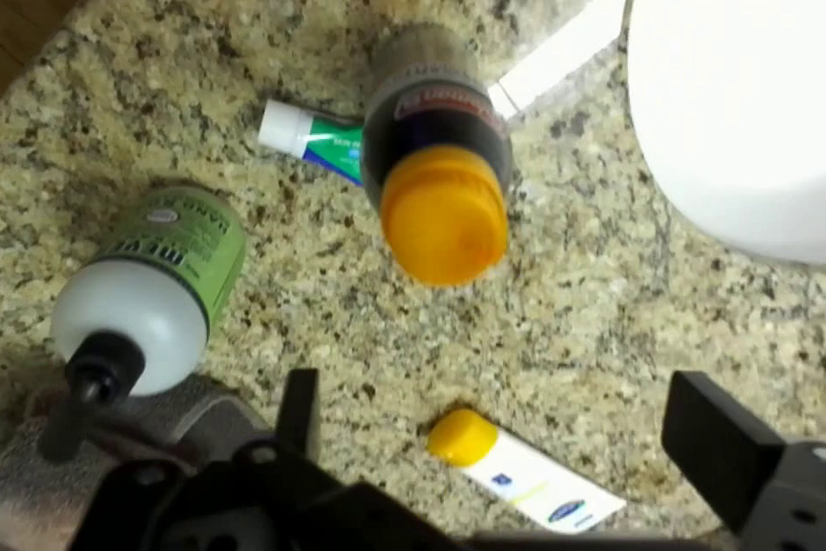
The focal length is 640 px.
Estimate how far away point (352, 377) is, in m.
0.435
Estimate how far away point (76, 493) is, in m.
0.351
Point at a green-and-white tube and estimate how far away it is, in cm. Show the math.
Pixel: (337, 147)
Opposite edges: (307, 162), (326, 114)
Span in pixels = sqrt((326 - 307)^2 + (162 - 114)^2) = 52 px
Real span: about 2.6 cm
Depth = focal length * real span / span in pixels = 640 * 2.6 / 52 = 32.0 cm
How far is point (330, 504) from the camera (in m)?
0.094
